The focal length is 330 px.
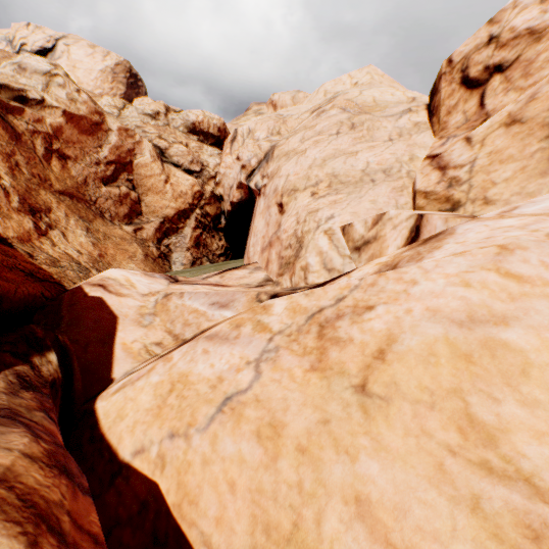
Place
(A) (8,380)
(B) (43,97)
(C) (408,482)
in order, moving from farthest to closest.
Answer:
1. (B) (43,97)
2. (A) (8,380)
3. (C) (408,482)

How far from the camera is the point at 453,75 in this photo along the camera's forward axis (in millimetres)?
12173

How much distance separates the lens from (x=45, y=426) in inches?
141

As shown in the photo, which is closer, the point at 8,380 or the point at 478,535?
the point at 478,535

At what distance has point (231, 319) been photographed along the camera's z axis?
698cm

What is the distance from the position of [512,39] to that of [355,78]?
48.6 ft

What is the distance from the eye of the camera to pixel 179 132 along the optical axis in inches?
882

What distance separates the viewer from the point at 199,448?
4354mm

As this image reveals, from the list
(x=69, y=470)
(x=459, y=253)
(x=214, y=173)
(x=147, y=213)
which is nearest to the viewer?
(x=69, y=470)

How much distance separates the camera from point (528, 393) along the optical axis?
3223 millimetres

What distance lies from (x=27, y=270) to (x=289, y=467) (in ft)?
37.9

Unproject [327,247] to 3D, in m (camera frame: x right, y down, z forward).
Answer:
(1.52, -0.77, 9.30)

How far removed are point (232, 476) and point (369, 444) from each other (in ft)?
5.70

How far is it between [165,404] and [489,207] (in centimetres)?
804

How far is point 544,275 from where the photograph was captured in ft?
12.8

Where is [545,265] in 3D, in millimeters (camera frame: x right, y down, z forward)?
(3419, -109, 3962)

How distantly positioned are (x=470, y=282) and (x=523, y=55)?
32.2ft

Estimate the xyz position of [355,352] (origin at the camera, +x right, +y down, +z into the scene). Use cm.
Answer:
(113, 108, 443)

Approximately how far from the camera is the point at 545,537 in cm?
252

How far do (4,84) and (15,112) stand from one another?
4.41 feet

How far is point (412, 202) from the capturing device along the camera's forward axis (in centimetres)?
1009

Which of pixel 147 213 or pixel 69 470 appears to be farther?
pixel 147 213
